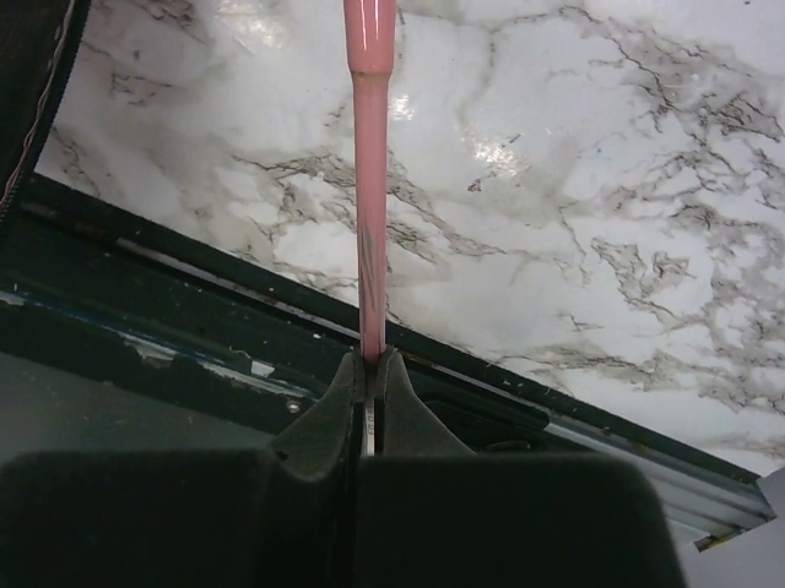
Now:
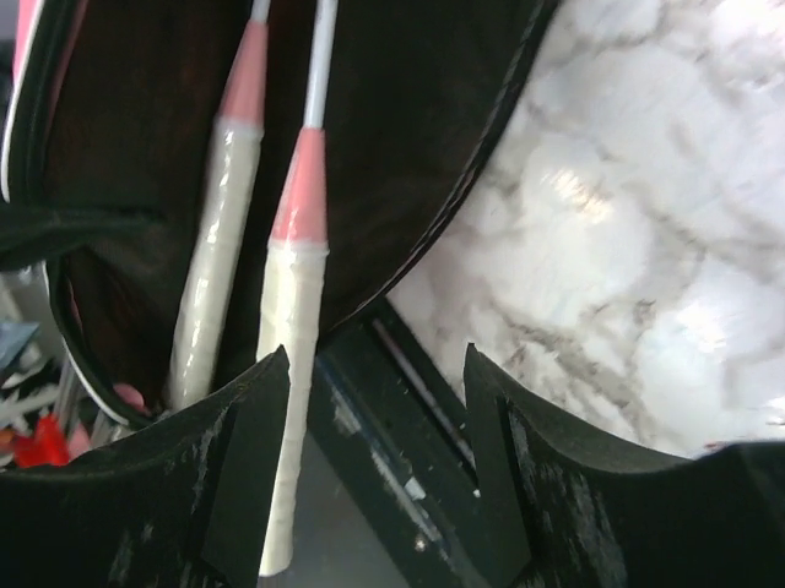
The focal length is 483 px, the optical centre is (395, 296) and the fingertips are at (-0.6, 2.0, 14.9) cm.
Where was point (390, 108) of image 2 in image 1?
out of view
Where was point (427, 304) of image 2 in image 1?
[168, 191]
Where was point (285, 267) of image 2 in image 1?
out of view
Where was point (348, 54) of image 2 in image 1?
out of view
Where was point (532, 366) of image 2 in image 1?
[306, 198]
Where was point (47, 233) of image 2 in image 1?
out of view
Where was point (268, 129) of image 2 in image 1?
out of view
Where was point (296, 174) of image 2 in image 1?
out of view
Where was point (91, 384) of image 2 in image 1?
out of view
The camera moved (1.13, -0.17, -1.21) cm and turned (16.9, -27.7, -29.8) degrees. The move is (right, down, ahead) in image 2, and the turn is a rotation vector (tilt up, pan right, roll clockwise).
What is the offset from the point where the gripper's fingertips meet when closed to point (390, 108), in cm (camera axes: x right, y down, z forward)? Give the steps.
In image 1: out of view, so can't triangulate
Depth ≈ 24.4 cm
Right of the camera = (x − centre x) × depth ÷ focal length = (390 − 395) × 24.4 ÷ 483 = -0.3 cm
Down from the camera = (y − centre y) × depth ÷ focal length = (108 − 296) × 24.4 ÷ 483 = -9.5 cm
Offset = (right, down, depth) − fingertips = (-0.3, -9.5, 24.4) − (-0.6, 2.0, 14.9) = (0.3, -11.5, 9.5) cm
Between the fingers? no
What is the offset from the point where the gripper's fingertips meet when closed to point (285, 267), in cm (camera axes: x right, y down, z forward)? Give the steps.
In image 1: out of view, so can't triangulate
Depth ≈ 19.7 cm
Right of the camera = (x − centre x) × depth ÷ focal length = (285 − 395) × 19.7 ÷ 483 = -4.5 cm
Down from the camera = (y − centre y) × depth ÷ focal length = (267 − 296) × 19.7 ÷ 483 = -1.2 cm
Offset = (right, down, depth) − fingertips = (-4.5, -1.2, 19.7) − (-0.6, 2.0, 14.9) = (-3.9, -3.2, 4.8) cm
Between the fingers? no
